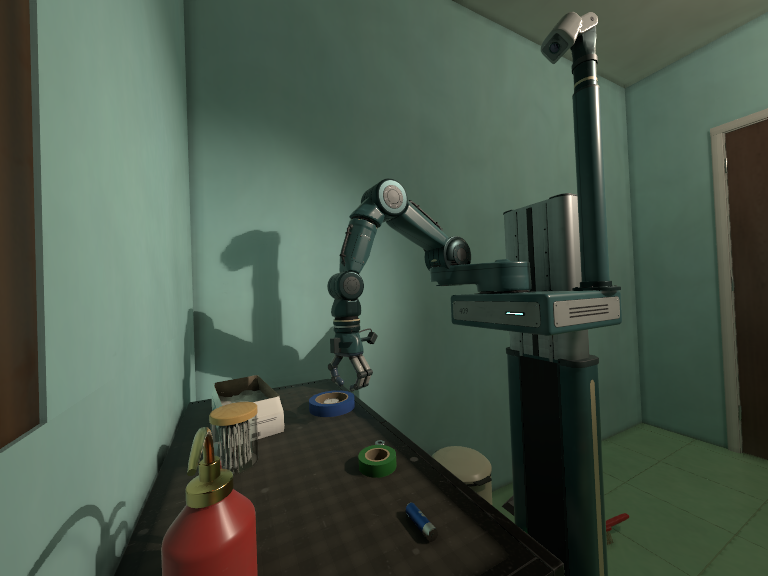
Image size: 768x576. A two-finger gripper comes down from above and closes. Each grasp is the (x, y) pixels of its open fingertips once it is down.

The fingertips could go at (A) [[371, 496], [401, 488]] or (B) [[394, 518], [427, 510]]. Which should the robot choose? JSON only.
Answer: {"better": "B", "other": "misses"}

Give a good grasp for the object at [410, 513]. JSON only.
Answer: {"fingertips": [[408, 531], [431, 519]]}

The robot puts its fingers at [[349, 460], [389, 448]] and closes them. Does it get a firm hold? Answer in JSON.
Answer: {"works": false, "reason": "slips"}

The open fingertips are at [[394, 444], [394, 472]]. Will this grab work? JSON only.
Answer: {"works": false, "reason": "slips"}

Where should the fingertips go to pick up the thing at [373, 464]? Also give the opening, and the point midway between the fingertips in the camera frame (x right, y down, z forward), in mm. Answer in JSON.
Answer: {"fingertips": [[352, 465], [402, 462]], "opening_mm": 82, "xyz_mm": [-11, 289, 489]}

